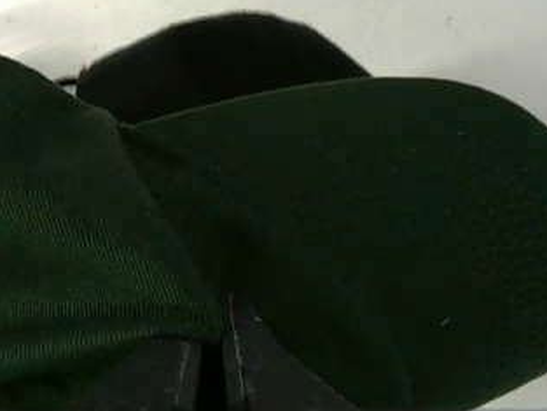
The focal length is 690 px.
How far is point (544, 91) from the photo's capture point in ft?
1.286

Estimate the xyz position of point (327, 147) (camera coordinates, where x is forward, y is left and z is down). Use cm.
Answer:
(17.3, -1.3, -1.4)

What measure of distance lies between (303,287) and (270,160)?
32mm

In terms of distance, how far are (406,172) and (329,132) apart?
22 mm

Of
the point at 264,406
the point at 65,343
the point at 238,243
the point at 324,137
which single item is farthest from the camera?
the point at 324,137

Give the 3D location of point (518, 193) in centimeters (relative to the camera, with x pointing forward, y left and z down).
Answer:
(18.5, -6.4, -0.3)

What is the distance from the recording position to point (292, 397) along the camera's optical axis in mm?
84

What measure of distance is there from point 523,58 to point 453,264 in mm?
254

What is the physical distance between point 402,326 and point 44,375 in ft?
0.304

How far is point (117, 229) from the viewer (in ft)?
0.405

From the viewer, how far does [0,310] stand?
0.407ft

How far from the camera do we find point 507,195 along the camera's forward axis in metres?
0.185

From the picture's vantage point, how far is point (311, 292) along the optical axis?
0.161 metres

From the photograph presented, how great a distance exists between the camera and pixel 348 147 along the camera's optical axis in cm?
17.4

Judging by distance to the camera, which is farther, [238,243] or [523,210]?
[523,210]

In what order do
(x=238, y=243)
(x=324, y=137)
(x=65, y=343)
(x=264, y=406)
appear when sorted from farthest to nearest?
1. (x=324, y=137)
2. (x=238, y=243)
3. (x=65, y=343)
4. (x=264, y=406)

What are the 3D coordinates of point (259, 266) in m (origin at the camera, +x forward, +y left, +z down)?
(0.155, 0.003, 0.014)

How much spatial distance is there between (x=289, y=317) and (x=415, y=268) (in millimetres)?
39

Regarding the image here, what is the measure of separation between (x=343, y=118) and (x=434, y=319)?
0.057 m

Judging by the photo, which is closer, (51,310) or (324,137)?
(51,310)

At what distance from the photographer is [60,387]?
0.409ft

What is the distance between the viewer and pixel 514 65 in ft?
1.303
